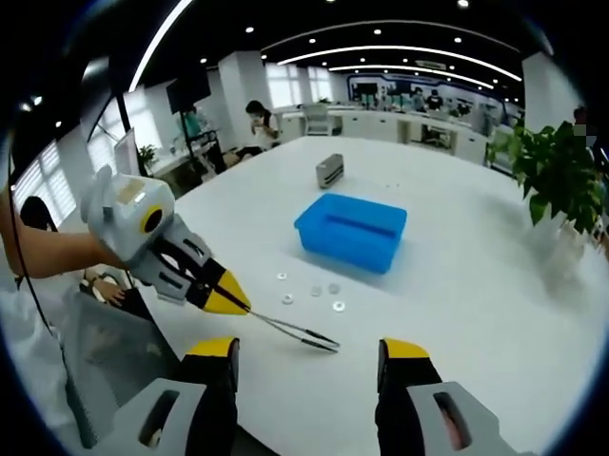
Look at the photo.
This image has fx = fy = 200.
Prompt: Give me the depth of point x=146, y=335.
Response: 22.3 centimeters

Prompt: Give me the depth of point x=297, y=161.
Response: 73.9 centimeters

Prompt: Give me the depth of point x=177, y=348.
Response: 22.5 centimeters

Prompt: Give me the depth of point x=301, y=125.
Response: 278.7 centimeters

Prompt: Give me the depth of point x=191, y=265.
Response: 18.3 centimeters

